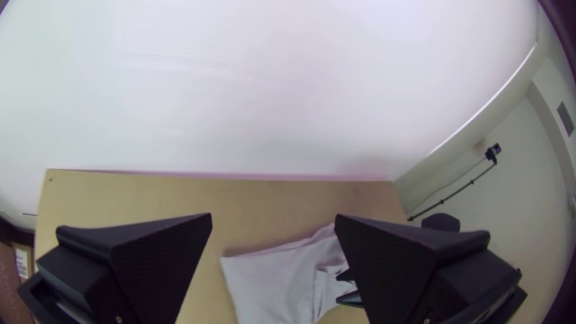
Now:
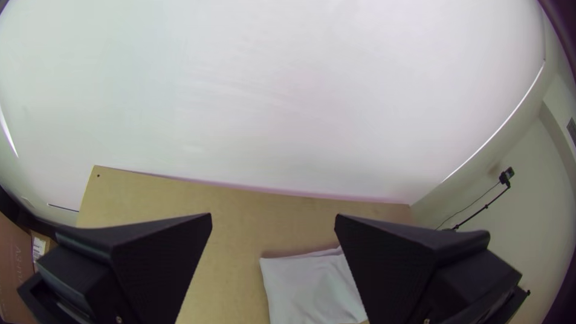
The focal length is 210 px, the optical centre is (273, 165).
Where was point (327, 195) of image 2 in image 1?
[298, 177]
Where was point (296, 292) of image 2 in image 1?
[265, 294]
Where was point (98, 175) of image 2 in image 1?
[50, 179]
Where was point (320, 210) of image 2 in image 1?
[291, 194]
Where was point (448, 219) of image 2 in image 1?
[431, 194]
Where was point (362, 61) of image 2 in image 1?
[327, 17]
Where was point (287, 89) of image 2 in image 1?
[231, 57]
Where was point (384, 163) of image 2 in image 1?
[361, 139]
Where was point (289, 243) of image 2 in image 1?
[255, 236]
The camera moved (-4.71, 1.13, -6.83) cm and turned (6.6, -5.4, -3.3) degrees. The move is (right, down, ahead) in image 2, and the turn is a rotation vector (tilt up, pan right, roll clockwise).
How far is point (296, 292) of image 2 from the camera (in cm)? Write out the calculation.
Same point in image 1: (265, 294)
Lens distortion: too large to triangulate
Depth: about 37.0 cm
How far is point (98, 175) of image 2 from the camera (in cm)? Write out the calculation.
Same point in image 1: (50, 179)
Lens distortion: too large to triangulate
Depth: about 36.4 cm
